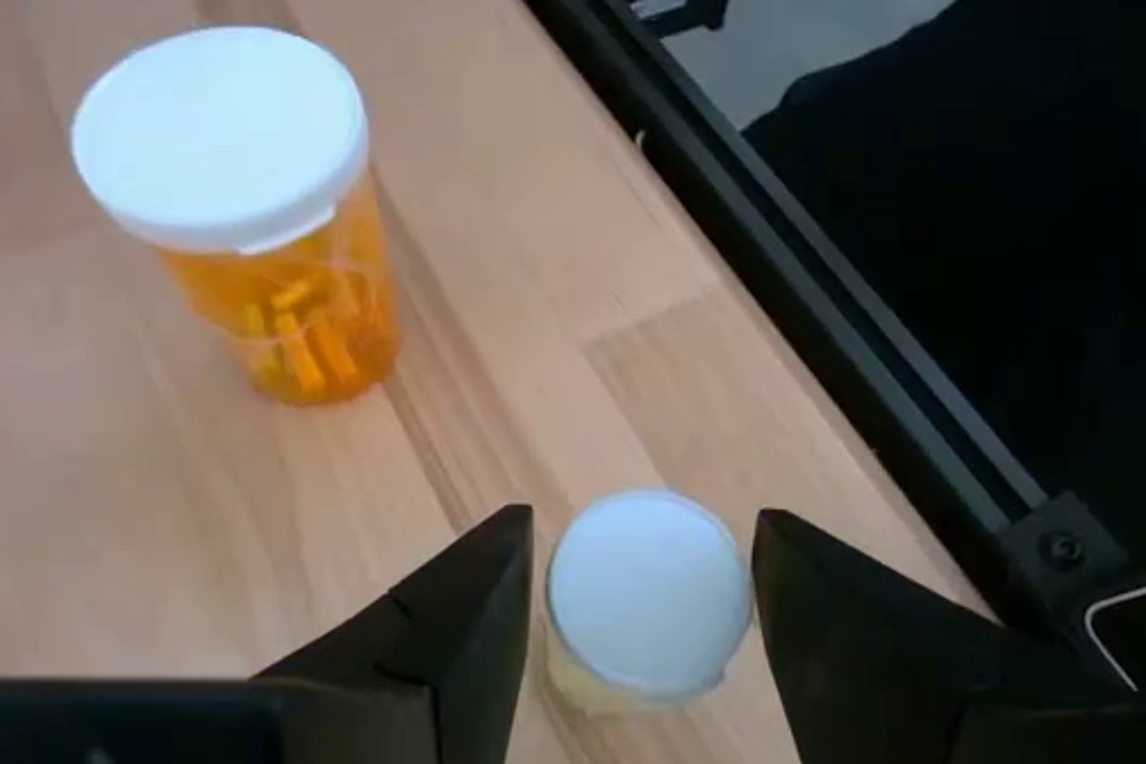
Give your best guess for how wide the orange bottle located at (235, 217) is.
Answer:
0.044 metres
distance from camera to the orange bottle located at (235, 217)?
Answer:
0.115 metres
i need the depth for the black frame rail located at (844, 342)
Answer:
0.185 metres
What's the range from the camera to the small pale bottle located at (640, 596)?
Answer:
0.094 metres
